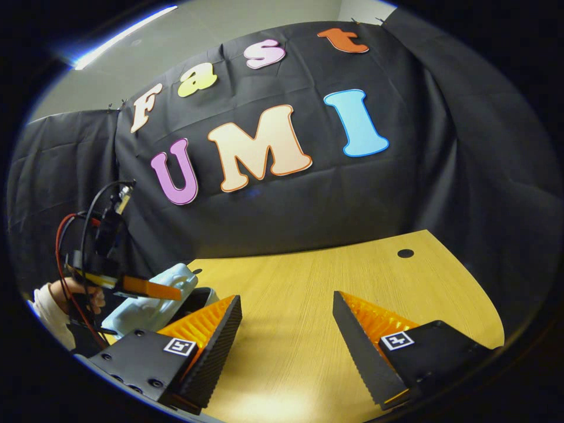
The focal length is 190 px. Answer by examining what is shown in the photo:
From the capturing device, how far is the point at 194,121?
2.344ft

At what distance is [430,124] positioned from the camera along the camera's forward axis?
52.1cm

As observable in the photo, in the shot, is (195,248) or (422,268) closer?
(422,268)

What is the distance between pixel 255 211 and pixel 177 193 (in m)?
0.40

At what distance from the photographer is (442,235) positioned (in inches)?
24.35

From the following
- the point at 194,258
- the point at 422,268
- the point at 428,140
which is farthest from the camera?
the point at 194,258

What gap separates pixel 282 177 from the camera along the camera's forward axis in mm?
695

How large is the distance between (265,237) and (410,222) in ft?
2.04

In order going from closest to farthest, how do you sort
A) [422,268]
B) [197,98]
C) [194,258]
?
[422,268], [197,98], [194,258]

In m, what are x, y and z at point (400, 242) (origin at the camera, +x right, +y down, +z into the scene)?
(0.460, 0.132, 0.614)

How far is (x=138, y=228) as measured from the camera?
90.6 centimetres

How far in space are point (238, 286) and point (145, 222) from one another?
0.74m

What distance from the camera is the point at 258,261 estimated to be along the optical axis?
77.4 cm

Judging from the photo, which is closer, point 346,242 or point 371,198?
point 371,198

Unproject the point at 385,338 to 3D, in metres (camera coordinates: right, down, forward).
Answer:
(0.052, 0.072, 0.062)

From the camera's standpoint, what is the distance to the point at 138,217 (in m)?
0.89

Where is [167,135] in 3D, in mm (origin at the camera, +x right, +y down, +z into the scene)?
(-575, -436, 741)

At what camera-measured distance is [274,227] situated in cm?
76.2

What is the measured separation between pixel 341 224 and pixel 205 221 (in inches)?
23.19

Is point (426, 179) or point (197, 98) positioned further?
point (197, 98)

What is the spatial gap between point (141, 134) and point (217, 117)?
53.9cm

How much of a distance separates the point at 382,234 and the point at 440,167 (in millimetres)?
427

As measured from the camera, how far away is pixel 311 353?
0.28m
